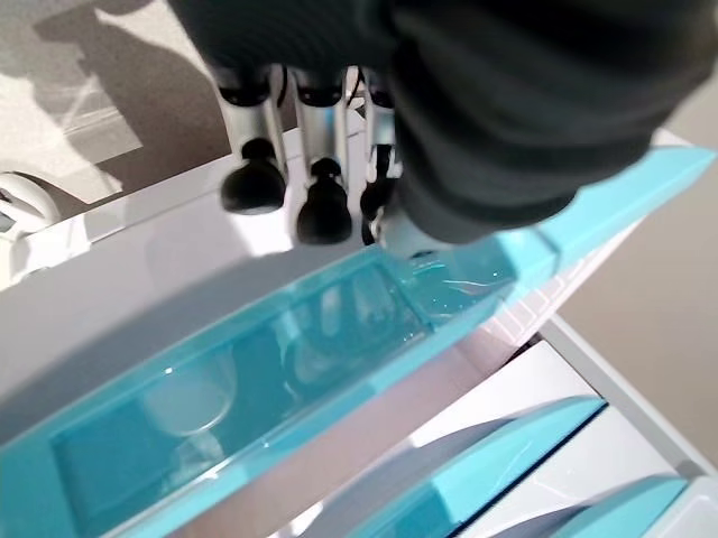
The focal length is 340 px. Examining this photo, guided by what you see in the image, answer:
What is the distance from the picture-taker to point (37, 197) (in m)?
0.514
